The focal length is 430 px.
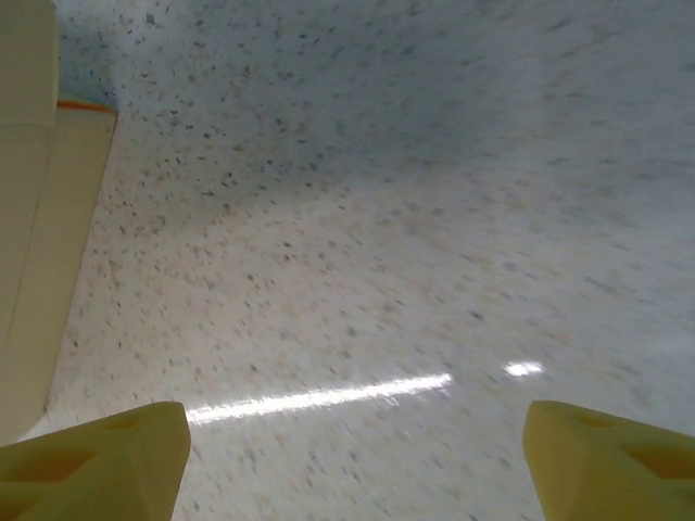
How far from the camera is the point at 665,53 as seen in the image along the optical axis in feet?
0.46

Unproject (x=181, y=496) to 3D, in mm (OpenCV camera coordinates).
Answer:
(-80, 111, 201)

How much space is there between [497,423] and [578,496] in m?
0.11

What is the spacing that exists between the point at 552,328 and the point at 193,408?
0.513ft

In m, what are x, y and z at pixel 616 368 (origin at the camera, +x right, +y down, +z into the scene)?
(0.104, 0.040, 0.163)

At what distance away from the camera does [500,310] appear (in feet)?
0.54

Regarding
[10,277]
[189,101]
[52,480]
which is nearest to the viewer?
[52,480]

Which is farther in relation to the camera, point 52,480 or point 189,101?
point 189,101

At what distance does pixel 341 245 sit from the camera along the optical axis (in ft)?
0.55

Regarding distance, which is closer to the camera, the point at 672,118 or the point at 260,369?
the point at 672,118

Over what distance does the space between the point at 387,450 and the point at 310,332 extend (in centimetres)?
6.2

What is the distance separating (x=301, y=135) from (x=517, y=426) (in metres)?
0.14

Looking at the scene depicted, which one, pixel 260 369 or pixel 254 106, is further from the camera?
pixel 260 369

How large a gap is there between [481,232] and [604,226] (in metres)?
0.04

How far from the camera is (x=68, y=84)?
0.17 meters

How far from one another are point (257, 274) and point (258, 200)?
0.03 meters

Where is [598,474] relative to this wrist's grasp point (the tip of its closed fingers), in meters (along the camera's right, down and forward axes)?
(0.038, -0.001, -0.026)

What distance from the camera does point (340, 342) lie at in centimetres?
17.6

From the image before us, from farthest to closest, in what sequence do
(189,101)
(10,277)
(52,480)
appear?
(189,101) → (10,277) → (52,480)

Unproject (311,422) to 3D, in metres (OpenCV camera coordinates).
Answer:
(-0.017, 0.069, 0.185)

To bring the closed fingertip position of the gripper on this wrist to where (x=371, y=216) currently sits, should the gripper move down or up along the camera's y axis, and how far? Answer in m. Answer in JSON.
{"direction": "up", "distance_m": 0.053}

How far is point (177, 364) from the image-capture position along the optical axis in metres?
0.19

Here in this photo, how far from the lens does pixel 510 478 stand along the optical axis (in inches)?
6.99

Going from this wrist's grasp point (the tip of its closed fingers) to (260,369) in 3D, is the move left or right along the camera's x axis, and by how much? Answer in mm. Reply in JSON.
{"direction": "left", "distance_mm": 40}

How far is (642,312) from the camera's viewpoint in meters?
0.16

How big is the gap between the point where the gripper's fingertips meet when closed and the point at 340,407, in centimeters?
9.3

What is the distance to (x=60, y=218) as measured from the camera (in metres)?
0.16
